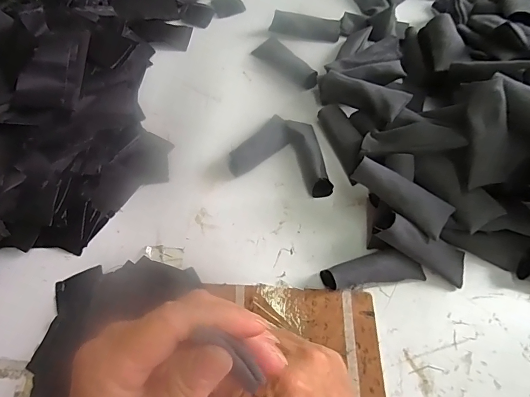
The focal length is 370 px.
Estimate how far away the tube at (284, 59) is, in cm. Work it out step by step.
Edges: (259, 45), (316, 83)
Physical span ≈ 10.0 cm
Span in the image = sqrt((316 - 259)^2 + (83 - 45)^2) = 69 px
Distance = focal length * physical span / span in the image = 370 * 10.0 / 69 = 53.6 cm
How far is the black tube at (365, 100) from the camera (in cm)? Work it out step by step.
Edges: (318, 83), (404, 107)
Physical span ≈ 11.3 cm
Span in the image = sqrt((404 - 318)^2 + (107 - 83)^2) = 89 px
Distance = focal length * physical span / span in the image = 370 * 11.3 / 89 = 47.0 cm
